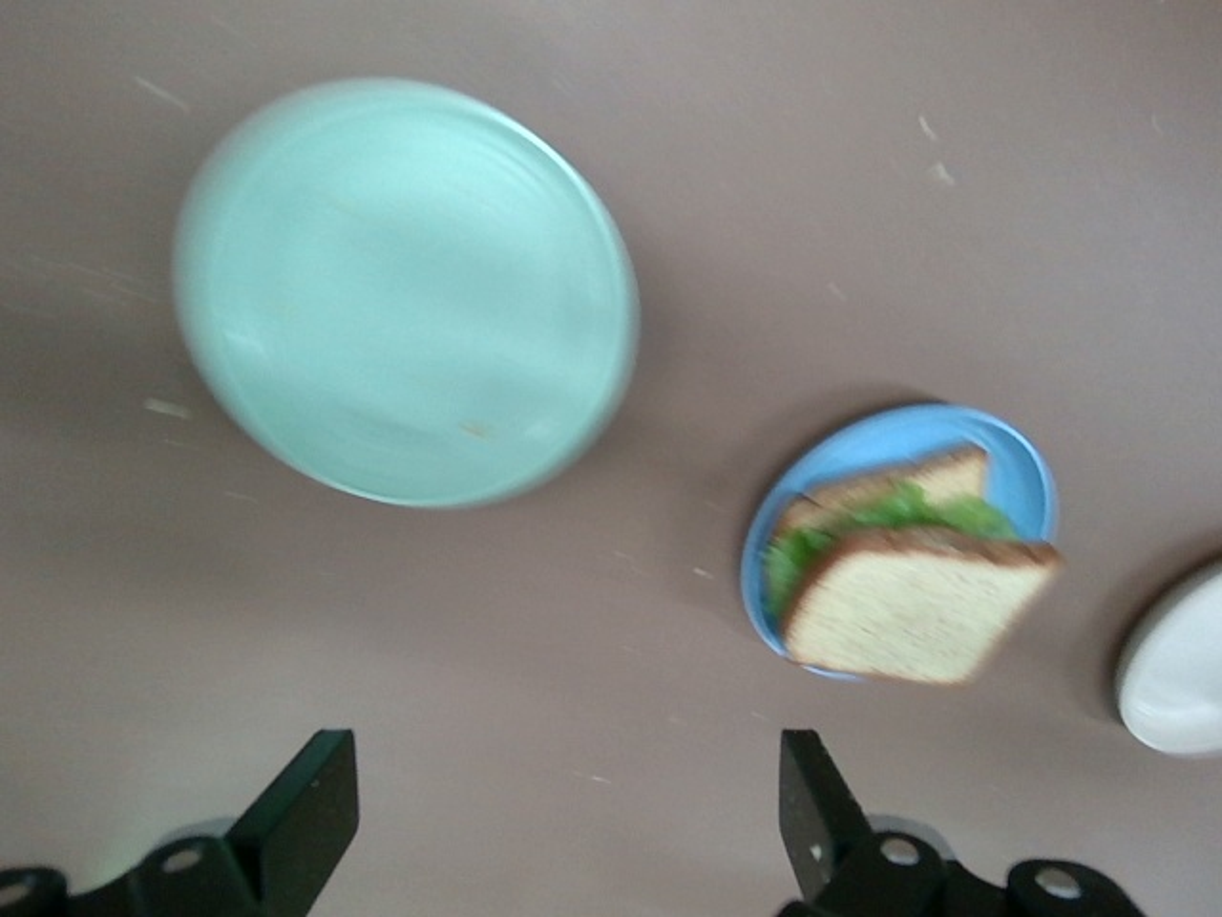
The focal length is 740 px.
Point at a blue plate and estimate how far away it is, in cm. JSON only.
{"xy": [405, 287], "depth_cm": 36.0}
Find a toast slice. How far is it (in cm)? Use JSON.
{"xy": [902, 602], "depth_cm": 42.4}
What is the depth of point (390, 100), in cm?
31.9
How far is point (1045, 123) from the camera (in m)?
0.371
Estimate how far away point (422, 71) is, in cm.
32.2
